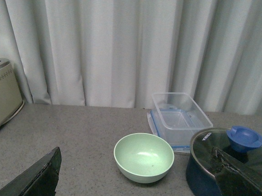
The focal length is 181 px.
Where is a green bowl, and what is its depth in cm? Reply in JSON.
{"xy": [144, 156], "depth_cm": 44.9}
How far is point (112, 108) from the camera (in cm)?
67.2
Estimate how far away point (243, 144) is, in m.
0.304
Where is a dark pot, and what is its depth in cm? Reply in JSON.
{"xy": [196, 181], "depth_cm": 35.4}
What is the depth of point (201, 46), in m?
0.558
